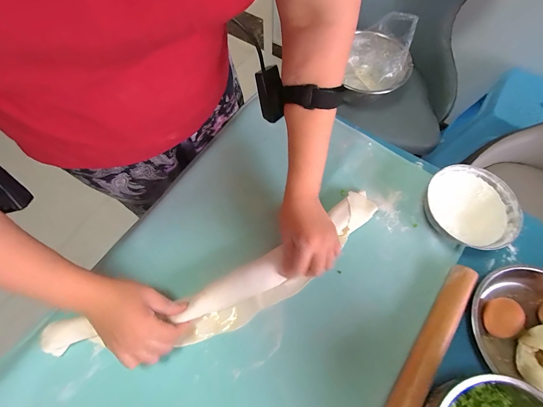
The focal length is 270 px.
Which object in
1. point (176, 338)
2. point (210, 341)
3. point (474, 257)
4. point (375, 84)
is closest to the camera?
point (176, 338)

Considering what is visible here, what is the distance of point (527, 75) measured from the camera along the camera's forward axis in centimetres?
91.4

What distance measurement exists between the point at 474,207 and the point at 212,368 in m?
0.49

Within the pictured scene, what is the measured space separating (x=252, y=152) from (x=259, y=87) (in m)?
0.20

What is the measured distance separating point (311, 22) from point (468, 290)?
41.1 centimetres

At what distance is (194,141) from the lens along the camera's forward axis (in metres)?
0.47

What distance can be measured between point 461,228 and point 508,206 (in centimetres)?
8.5

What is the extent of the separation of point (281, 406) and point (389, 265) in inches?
10.43

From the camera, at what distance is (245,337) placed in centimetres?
38.9

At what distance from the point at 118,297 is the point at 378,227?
402 mm

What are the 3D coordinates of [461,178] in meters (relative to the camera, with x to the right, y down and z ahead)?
(0.326, -0.043, 0.456)

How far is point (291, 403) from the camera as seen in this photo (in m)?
0.38

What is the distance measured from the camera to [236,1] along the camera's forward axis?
0.22 meters

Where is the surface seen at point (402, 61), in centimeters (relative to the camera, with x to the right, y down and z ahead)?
(40.5, -43.9, 81.8)

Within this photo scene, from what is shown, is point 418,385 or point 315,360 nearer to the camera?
point 418,385

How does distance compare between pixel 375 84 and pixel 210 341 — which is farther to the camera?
pixel 375 84

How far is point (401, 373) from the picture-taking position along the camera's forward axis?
37.0 centimetres

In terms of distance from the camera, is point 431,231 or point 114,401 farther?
point 431,231

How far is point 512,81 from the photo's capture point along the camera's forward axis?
957mm

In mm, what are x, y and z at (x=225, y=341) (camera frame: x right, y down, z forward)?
(-67, 203, 388)

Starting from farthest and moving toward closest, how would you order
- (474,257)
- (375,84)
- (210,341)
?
1. (375,84)
2. (474,257)
3. (210,341)

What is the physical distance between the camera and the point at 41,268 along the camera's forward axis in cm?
28.3

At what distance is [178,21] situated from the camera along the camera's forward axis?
0.677ft
